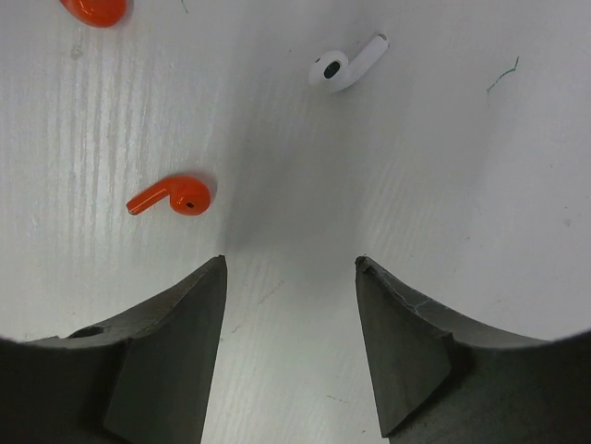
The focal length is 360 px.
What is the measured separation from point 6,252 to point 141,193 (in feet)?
0.20

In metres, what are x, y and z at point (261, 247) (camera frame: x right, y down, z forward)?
(-0.015, 0.011, 0.159)

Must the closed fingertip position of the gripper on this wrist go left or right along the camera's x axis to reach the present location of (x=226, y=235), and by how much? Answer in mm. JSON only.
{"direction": "left", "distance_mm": 28}

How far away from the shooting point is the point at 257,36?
0.13 m

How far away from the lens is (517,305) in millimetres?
192

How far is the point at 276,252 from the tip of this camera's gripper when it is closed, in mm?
14

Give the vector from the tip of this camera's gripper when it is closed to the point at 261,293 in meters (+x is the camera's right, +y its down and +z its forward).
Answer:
(-0.014, 0.016, 0.018)

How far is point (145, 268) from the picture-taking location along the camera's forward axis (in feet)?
0.51

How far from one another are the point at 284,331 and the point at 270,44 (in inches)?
5.01

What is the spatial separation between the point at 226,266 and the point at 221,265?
0.01 metres

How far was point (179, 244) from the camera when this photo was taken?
15.4 centimetres

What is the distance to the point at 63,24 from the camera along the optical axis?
0.12 metres

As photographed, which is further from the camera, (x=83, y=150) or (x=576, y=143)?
(x=576, y=143)

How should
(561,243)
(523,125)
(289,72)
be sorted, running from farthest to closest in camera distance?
1. (561,243)
2. (523,125)
3. (289,72)

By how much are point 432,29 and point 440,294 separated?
0.12 meters

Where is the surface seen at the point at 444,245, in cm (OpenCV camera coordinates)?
(7.1, 1.1, 17.1)

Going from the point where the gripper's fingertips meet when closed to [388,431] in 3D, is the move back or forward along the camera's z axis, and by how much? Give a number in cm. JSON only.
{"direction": "back", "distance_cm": 5.0}

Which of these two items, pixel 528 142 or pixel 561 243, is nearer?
pixel 528 142

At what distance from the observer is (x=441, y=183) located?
0.16 m

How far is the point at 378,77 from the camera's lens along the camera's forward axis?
0.455 feet

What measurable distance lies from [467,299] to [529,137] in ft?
0.27

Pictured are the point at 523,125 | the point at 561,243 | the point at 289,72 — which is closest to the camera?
the point at 289,72

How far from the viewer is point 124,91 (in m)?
0.13

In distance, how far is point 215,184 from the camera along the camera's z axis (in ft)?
0.48

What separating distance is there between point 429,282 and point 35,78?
184 millimetres

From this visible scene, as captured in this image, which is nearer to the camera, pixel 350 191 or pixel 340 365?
pixel 350 191

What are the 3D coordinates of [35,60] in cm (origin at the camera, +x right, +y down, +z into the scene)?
(-8.9, -5.5, 12.2)
